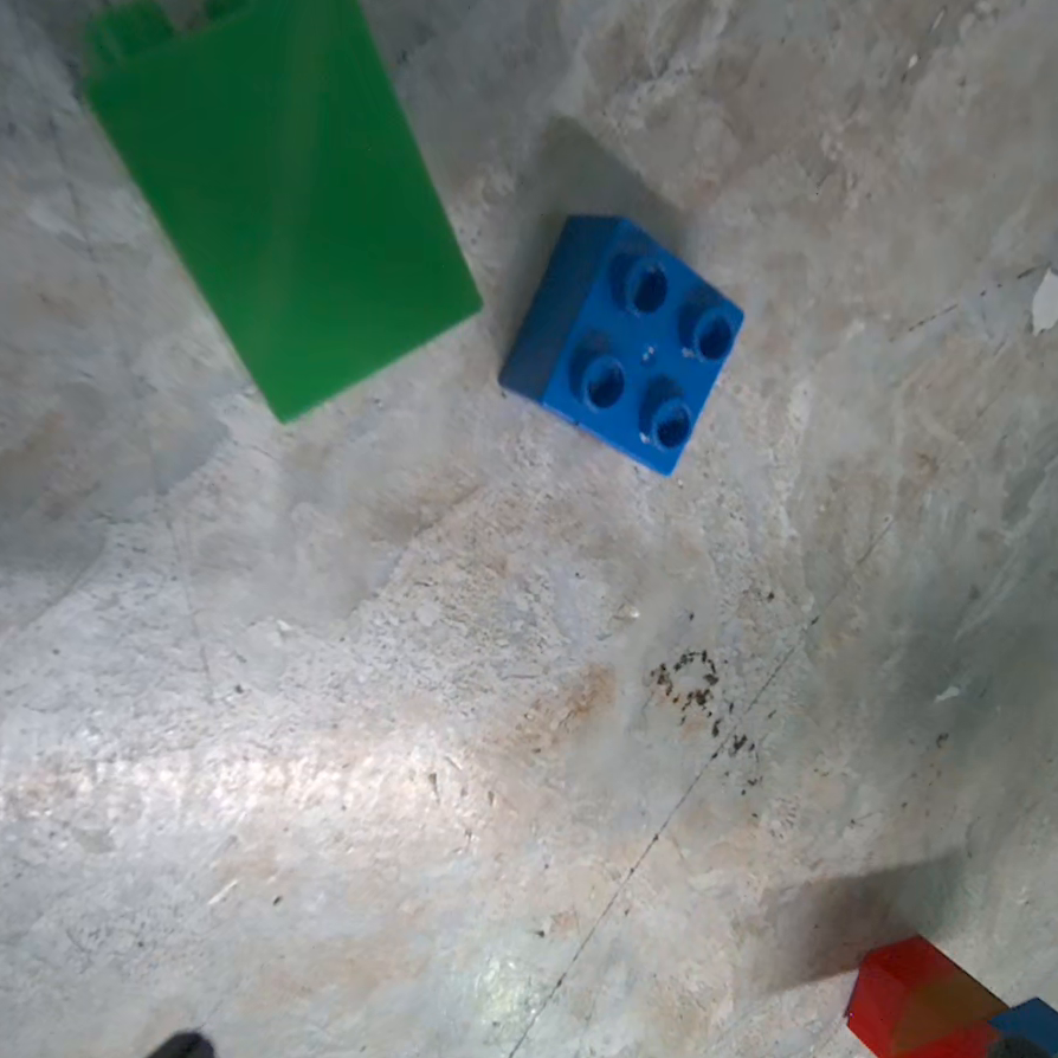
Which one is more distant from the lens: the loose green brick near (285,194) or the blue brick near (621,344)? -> The blue brick is the farther one.
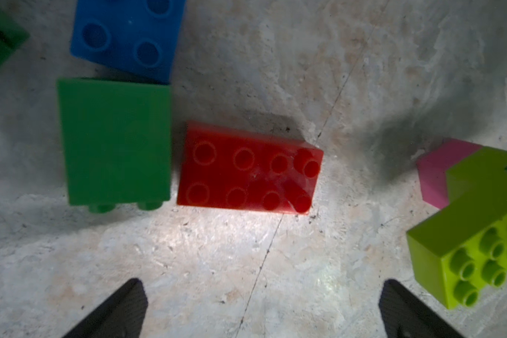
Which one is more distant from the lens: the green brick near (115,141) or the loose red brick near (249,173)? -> The loose red brick is the farther one.
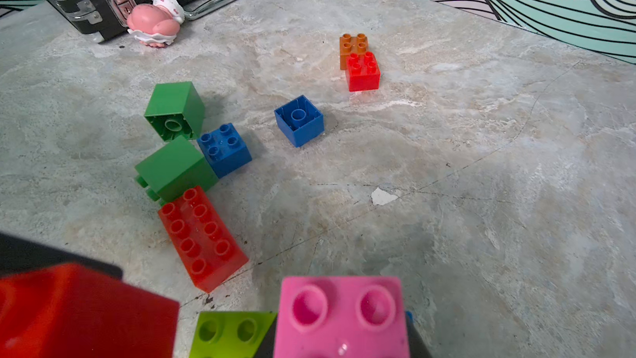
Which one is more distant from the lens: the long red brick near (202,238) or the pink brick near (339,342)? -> The long red brick is the farther one.
